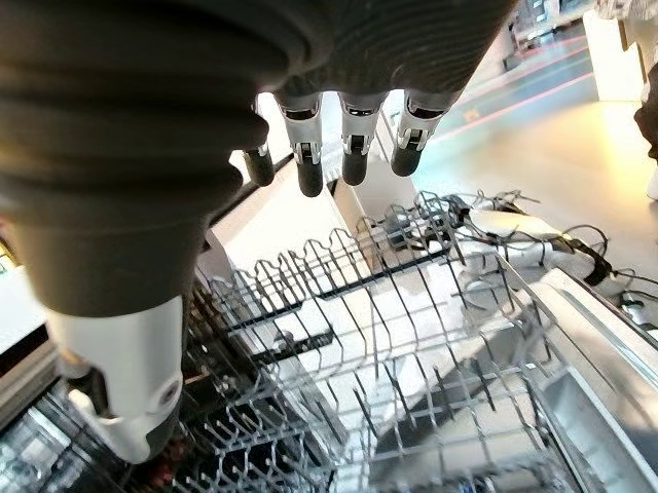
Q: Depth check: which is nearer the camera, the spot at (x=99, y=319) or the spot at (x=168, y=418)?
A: the spot at (x=99, y=319)
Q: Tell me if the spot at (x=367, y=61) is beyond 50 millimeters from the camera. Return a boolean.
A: true
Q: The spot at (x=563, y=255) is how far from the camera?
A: roughly 822 millimeters
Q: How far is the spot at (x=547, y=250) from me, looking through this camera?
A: roughly 820 millimeters
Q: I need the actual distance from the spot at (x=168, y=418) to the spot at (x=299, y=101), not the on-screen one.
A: roughly 119 millimeters
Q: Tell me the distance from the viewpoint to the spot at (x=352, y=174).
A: roughly 201 millimeters
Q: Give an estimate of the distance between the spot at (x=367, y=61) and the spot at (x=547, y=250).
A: roughly 938 millimeters
